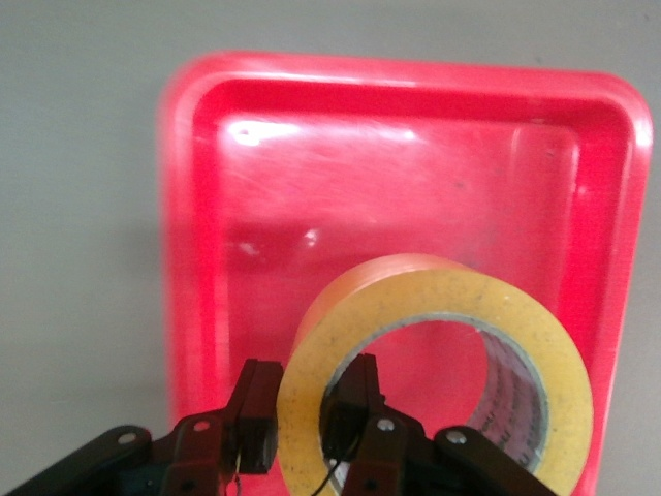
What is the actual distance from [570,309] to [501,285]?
6.73 inches

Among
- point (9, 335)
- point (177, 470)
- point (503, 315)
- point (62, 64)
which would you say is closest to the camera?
point (177, 470)

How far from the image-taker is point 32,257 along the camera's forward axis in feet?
0.782

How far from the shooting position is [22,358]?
248 mm

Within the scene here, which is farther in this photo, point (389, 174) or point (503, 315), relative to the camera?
point (389, 174)

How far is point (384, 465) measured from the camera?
8.6 centimetres

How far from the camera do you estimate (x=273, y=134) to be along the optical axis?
0.234 m

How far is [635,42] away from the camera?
0.791 feet

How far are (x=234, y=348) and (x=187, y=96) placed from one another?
151 mm

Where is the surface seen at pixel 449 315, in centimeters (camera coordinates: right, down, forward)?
(3.6, 2.1, 12.4)

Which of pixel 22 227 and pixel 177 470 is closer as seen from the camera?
pixel 177 470

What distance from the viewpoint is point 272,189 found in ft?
0.787

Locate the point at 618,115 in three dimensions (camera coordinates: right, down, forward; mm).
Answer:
(159, -75, 220)

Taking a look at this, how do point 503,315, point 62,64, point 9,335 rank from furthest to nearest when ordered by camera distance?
point 9,335 → point 62,64 → point 503,315

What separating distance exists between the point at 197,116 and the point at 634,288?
11.70 inches

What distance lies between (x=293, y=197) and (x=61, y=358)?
17.9cm

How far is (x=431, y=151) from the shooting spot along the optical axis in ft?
0.794

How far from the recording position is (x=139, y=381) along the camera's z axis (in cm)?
25.6

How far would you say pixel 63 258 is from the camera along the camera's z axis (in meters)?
0.240

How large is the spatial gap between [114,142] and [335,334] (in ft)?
0.619

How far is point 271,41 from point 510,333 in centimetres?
20.0

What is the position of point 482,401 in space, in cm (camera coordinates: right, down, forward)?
(6.8, 6.9, 18.1)

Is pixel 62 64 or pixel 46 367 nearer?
pixel 62 64
